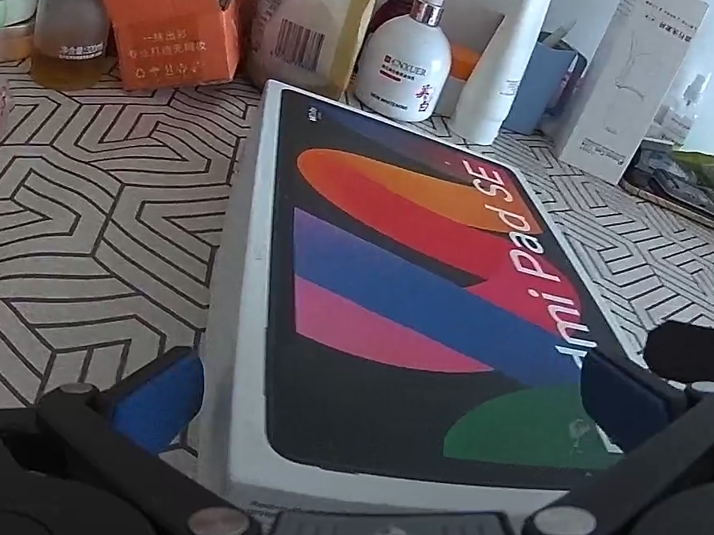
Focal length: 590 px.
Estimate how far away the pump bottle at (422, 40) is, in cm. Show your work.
True size ≈ 6.6 cm
Endpoints: (382, 24), (452, 53)
Apparent size = √((452 - 382)² + (53 - 24)²) = 76 px
Distance = focal length × true size / apparent size = 590 × 6.6 / 76 = 51.2 cm
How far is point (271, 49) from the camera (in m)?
0.43
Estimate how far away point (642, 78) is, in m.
0.53
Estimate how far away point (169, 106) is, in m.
0.39
